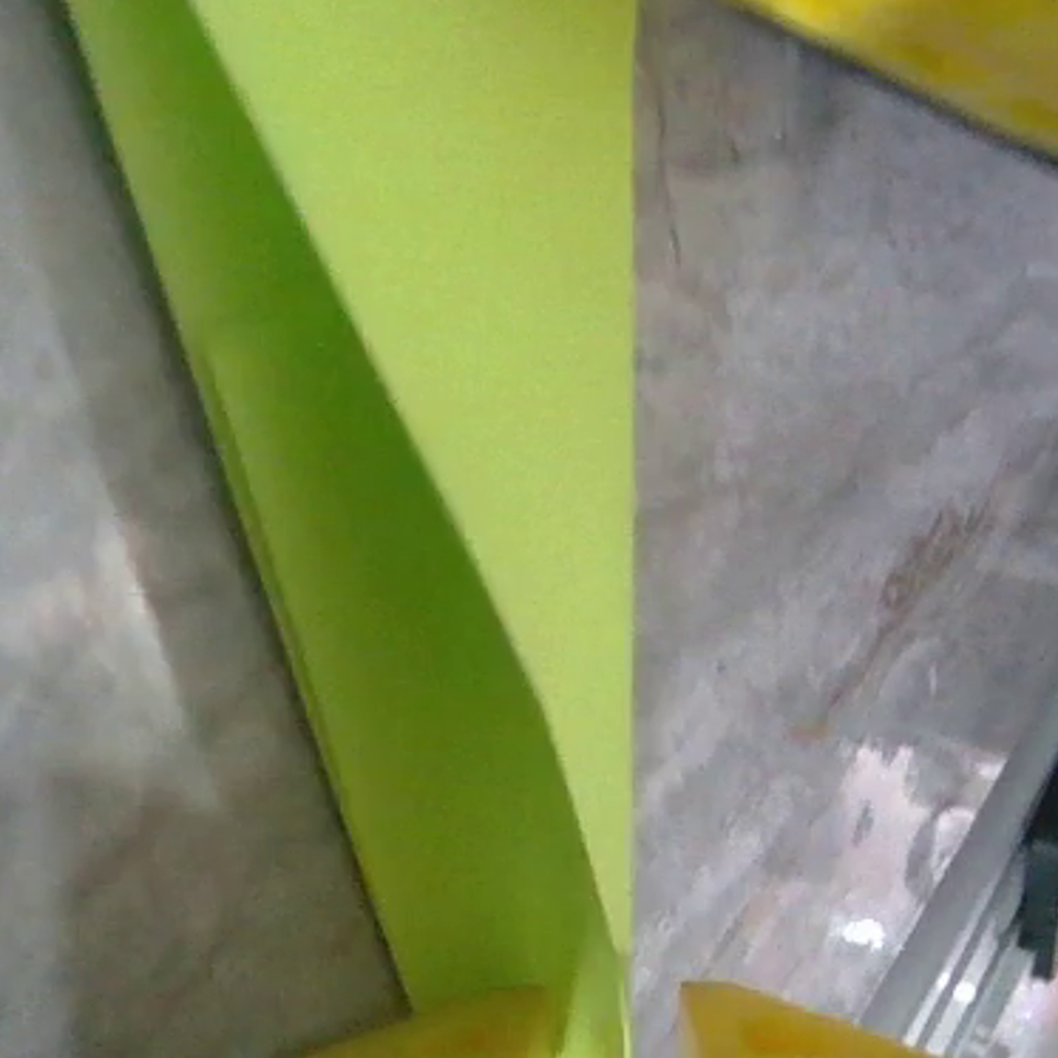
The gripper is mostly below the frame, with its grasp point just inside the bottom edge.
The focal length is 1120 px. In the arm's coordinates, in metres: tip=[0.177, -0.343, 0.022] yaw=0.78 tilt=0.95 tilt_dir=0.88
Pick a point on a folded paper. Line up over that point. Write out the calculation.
Folded paper: at (441, 432)
Going straight down, the gripper lands at: (601, 1043)
Gap right in the picture ≈ -0.012 m
Gap up in the picture ≈ 0.054 m
Picture right, in the arm's axes = (cos(yaw), sin(yaw)) = (cos(0.78), sin(0.78)) = (0.711, 0.703)
Picture up, in the arm's axes = (-sin(yaw), cos(yaw)) = (-0.703, 0.711)
Move = gap right · picture right + gap up · picture up = -0.012 · (0.711, 0.703) + 0.054 · (-0.703, 0.711) = (-0.046, 0.030) m
Goal = tip + move = (0.177, -0.343) + (-0.046, 0.030) = (0.131, -0.313) m
Length of the move = √((-0.046)² + 0.030²) = 0.055 m
Lined up before the move (within 0.02 m)? 0.055 ≥ 0.02, so no
